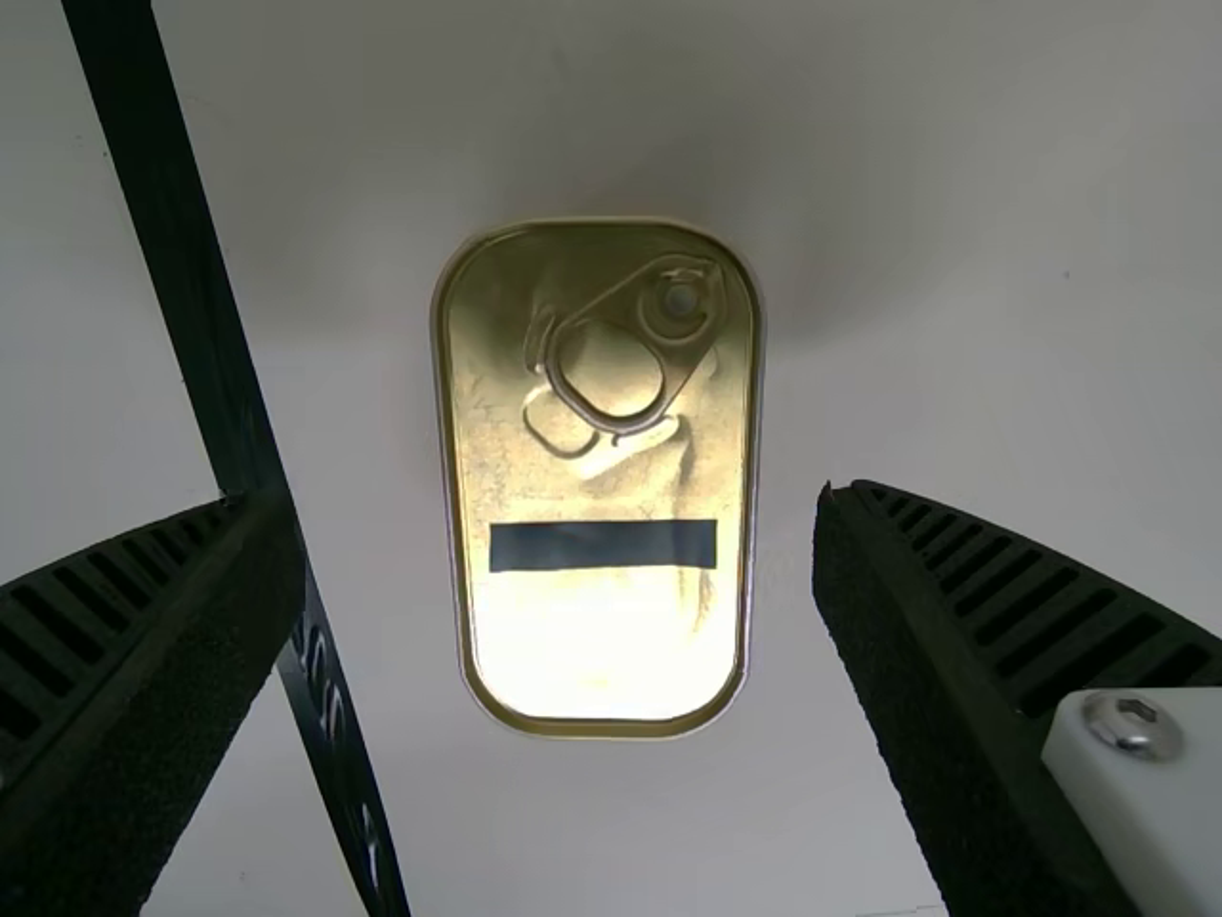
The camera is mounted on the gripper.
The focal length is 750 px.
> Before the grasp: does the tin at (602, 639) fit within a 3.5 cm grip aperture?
No.
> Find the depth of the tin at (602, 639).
Depth: 148 mm.
